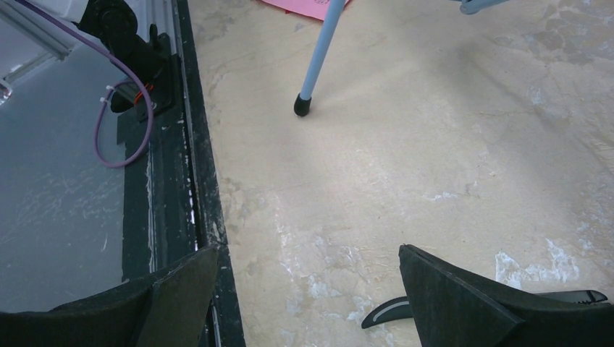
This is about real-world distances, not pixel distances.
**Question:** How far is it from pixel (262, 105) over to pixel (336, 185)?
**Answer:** 17.1 centimetres

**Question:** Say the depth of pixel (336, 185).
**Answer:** 34.2 centimetres

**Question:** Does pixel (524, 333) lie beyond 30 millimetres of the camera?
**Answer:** yes

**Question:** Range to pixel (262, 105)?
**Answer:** 43.4 centimetres

